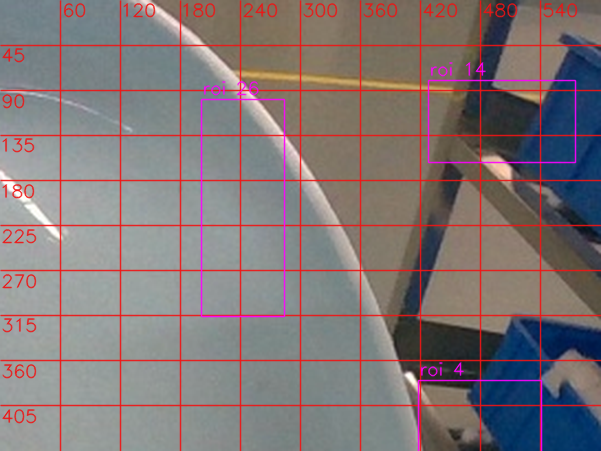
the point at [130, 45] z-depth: 117 millimetres
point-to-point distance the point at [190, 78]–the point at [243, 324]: 31 millimetres
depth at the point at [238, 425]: 112 millimetres
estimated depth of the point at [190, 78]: 111 millimetres
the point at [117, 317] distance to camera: 126 millimetres
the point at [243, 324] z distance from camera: 112 millimetres
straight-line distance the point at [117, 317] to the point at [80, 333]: 7 millimetres
